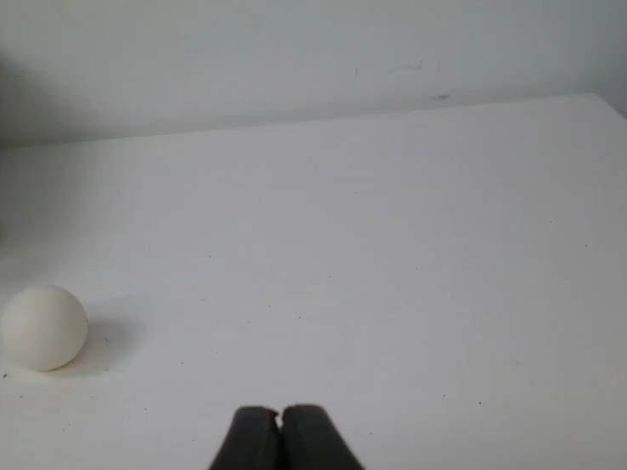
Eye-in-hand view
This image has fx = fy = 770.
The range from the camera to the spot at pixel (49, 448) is 0.32 m.
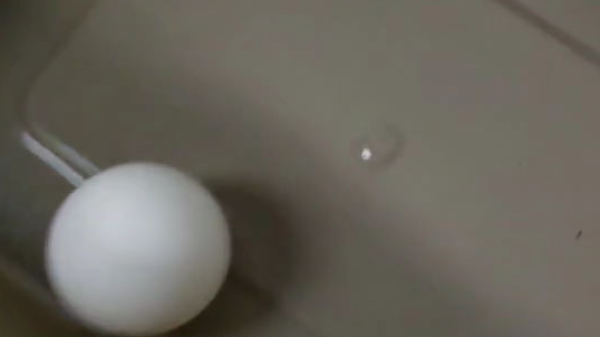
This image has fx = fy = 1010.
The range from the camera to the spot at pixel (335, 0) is 0.27 m.
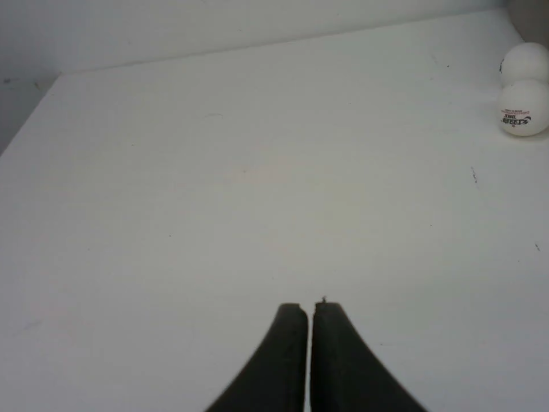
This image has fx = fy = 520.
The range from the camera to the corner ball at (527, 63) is 0.38 m.
